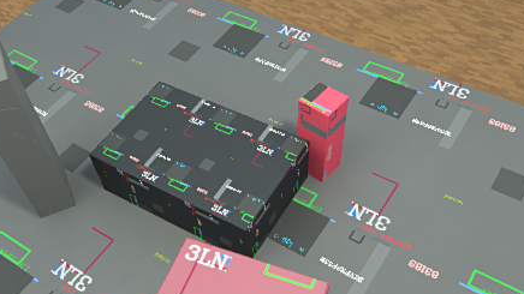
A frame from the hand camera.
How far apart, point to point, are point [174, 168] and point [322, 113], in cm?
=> 11.5
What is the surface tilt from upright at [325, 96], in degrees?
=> 90
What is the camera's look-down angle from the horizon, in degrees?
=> 49
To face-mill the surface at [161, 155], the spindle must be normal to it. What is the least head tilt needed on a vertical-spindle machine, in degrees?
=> 0
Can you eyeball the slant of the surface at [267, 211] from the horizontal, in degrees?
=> 89
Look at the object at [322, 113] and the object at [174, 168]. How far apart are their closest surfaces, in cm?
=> 0.3
